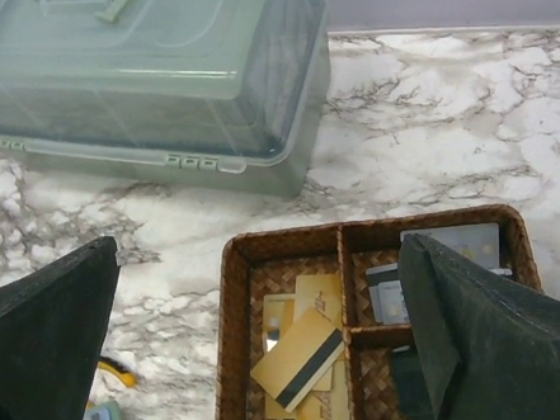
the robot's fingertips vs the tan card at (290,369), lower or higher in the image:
Higher.
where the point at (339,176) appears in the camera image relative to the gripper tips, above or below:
Above.
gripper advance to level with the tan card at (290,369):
8.3cm.
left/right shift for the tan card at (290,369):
1.5cm right.
